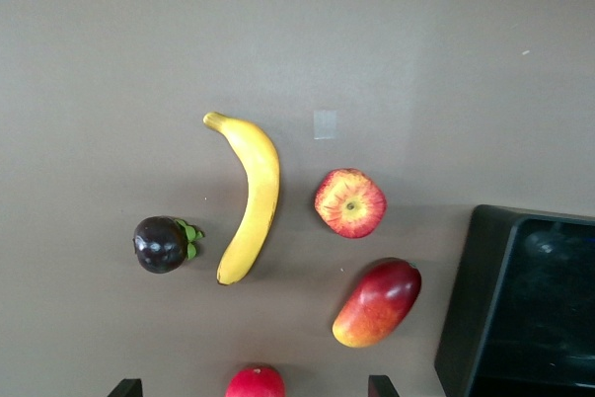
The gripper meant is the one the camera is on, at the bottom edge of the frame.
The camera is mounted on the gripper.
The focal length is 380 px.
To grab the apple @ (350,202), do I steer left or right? Right, no doubt.
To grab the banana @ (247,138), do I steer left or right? Left, no doubt.
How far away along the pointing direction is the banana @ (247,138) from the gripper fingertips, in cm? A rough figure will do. Around 24 cm forward.
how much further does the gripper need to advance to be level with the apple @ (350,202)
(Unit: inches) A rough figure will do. That'd be 9 in.
